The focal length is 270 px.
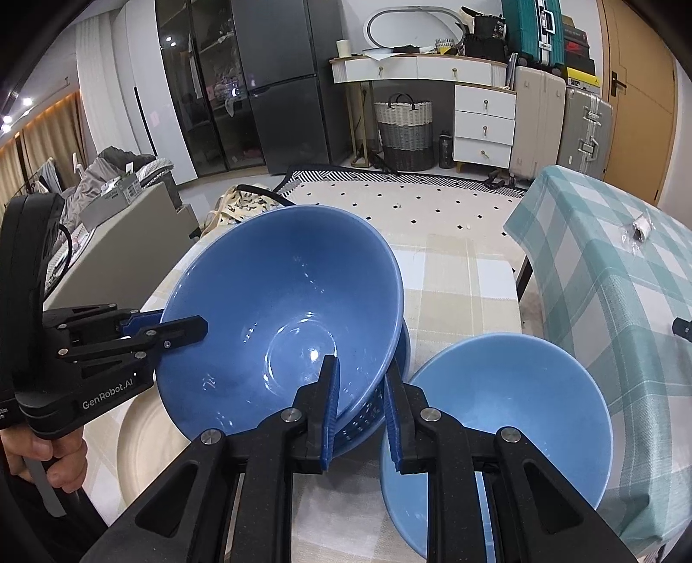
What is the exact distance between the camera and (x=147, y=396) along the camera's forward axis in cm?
22.1

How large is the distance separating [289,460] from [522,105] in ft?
5.403

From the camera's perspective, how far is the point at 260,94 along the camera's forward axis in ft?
3.950

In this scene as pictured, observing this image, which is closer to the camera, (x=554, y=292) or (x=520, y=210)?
(x=554, y=292)

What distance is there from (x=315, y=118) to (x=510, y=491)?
1702mm

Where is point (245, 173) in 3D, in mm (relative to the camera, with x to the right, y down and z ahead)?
(-883, -976, 1760)

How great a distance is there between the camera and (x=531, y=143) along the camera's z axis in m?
1.066

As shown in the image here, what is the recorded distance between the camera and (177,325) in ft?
0.482

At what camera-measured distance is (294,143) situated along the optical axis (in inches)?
57.10

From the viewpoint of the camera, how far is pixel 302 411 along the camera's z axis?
79mm

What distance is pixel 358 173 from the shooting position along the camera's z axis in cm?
149.0

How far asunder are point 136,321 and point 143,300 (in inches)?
19.70

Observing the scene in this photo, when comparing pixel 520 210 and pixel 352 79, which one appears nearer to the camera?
pixel 520 210

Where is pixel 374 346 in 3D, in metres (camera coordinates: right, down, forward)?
(0.010, 0.028, 0.159)

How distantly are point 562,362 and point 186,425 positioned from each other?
0.863 ft

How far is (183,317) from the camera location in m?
0.166

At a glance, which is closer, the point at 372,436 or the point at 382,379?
the point at 382,379

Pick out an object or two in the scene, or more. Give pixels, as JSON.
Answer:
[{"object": "darker blue dish", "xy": [399, 351]}, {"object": "green checked table", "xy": [613, 277]}]
